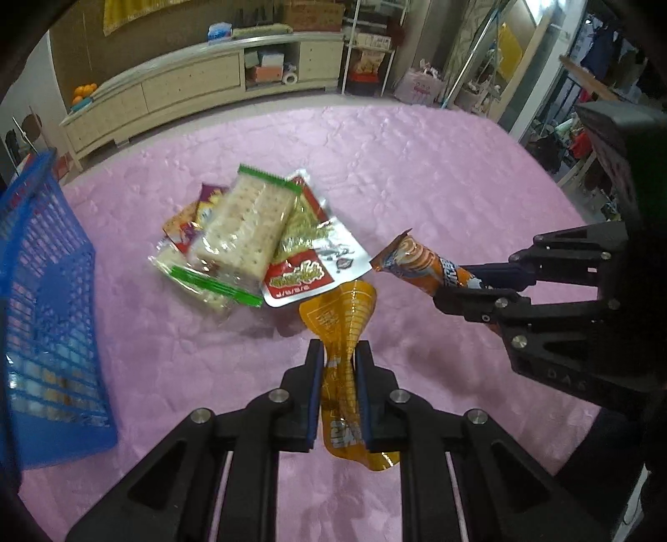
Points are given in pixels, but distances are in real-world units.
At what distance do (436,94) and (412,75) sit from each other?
0.747 feet

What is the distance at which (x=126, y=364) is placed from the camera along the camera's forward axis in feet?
0.463

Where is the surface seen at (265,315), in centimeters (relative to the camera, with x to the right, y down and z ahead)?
(-5.3, 2.6, 17.9)

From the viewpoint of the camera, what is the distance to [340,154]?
11.03 inches

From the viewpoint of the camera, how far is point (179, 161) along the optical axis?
0.251m

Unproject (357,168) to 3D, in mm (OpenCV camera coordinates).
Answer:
(22, -126, 270)

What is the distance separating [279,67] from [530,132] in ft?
5.604

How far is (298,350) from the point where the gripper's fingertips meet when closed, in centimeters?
5.0

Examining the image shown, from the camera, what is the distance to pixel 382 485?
13.0 cm

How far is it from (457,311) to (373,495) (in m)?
0.135

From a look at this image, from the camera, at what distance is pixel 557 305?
0.084 meters

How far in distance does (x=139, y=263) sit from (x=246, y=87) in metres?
1.425

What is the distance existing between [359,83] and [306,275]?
63.96 inches

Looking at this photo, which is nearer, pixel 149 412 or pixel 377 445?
pixel 377 445

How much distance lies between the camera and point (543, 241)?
4.76 inches

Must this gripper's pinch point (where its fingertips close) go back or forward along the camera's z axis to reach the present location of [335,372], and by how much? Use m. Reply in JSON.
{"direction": "back", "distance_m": 0.021}

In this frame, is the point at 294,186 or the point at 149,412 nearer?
the point at 149,412

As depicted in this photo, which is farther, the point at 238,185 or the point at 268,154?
the point at 268,154

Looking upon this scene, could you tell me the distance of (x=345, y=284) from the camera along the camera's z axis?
4.82 inches

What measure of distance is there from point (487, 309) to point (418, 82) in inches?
68.63

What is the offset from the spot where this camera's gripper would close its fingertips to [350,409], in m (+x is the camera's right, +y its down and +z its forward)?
(0.006, 0.021, -0.030)

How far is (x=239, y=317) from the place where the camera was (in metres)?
0.175

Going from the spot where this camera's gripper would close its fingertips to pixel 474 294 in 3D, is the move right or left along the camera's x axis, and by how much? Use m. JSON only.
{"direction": "right", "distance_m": 0.074}

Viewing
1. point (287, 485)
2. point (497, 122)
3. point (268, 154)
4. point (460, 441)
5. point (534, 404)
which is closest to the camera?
point (460, 441)

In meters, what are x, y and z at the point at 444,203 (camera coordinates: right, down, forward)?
(0.121, -0.087, 0.263)

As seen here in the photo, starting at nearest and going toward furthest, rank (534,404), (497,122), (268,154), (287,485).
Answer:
1. (287,485)
2. (534,404)
3. (268,154)
4. (497,122)

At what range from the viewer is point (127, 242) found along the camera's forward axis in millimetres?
190
